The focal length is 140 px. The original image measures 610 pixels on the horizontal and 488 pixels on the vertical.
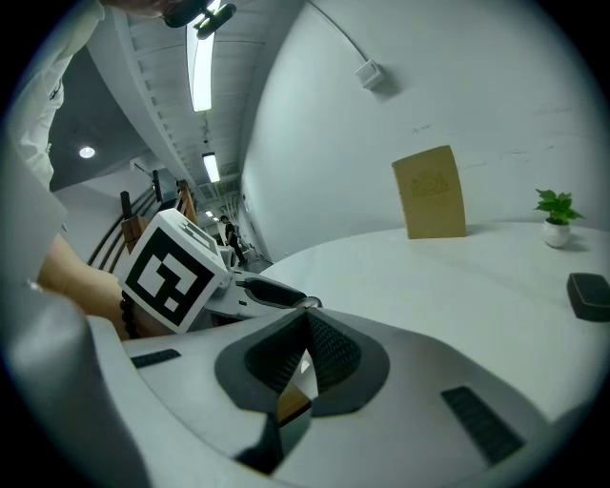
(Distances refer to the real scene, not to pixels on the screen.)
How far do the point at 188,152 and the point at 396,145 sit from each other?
3.08 meters

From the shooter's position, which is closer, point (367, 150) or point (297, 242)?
point (367, 150)

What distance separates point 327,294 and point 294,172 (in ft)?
3.39

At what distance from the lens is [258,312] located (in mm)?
122

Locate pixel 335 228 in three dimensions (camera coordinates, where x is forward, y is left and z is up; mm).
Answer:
(904, -163, 72)

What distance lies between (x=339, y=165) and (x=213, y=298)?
2.458ft

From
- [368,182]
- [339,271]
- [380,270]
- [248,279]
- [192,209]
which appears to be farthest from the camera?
[192,209]

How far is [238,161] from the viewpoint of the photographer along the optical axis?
2865mm

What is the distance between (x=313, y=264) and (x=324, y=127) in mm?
700

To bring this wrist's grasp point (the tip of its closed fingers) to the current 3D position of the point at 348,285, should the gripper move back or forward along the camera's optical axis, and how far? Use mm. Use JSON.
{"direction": "forward", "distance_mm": 166}

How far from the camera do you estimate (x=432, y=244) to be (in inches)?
11.56

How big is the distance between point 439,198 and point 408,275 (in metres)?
0.22

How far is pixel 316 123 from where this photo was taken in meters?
0.67

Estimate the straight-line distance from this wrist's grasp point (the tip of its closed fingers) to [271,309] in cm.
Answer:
4.5

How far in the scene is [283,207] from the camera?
1512 millimetres

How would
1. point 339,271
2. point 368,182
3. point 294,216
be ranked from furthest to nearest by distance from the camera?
point 294,216
point 368,182
point 339,271

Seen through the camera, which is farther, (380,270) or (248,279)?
(380,270)

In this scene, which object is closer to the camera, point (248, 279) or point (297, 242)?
point (248, 279)

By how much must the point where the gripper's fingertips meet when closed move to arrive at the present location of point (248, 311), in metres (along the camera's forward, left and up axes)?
(0.011, 0.049, -0.012)

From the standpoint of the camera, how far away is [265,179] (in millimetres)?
1702

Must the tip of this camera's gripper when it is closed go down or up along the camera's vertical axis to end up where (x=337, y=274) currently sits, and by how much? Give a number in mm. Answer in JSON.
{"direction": "down", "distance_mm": 30}

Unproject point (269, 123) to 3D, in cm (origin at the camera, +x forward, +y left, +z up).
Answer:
(110.1, 37.4, 108.3)

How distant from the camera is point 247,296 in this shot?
136mm

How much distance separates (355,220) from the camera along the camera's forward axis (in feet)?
2.41

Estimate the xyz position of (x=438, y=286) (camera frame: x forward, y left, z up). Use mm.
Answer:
(168, -196, -71)

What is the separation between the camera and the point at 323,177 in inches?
31.98

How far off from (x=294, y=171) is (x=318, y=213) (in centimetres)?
40.9
